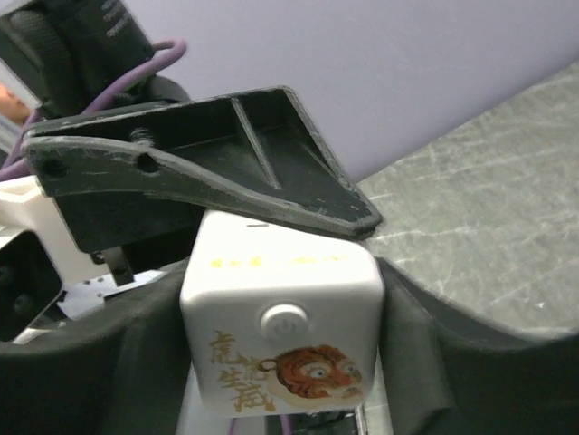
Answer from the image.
Q1. Depth check: which is nearer the camera, the point at (319, 82) or the point at (245, 111)?
A1. the point at (245, 111)

Q2. For this photo, is the point at (83, 294) or the point at (160, 91) closer to the camera?
A2. the point at (160, 91)

Q3. What's the camera's distance to the point at (147, 192)? A rough figure will do.
A3. 146 mm

